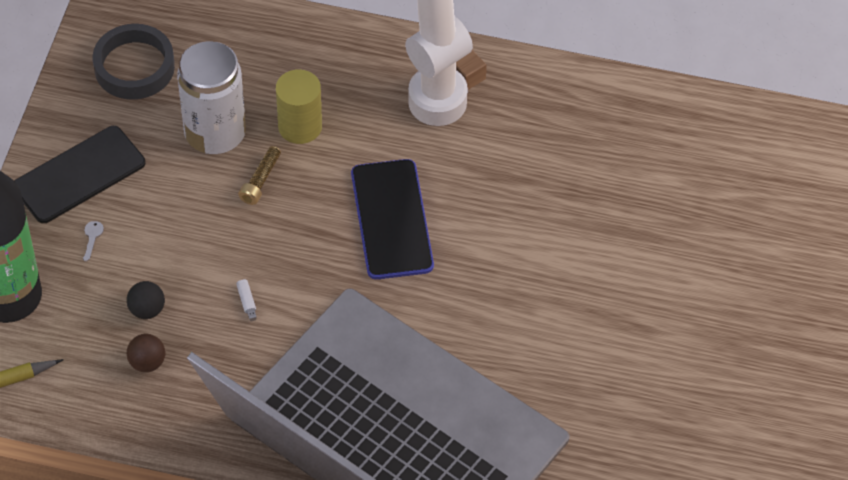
From the viewpoint of this photo, the block located at x=472, y=69 is 2.99 metres away.
The straight-line distance between the phone located at x=392, y=219 and the spot at pixel x=246, y=127 is 0.22 metres.
The Euclidean distance from the laptop located at x=385, y=406 to the ball located at x=145, y=300 measures 0.29 metres.
From where the picture was taken, the phone located at x=392, y=219 is about 2.89 metres away.
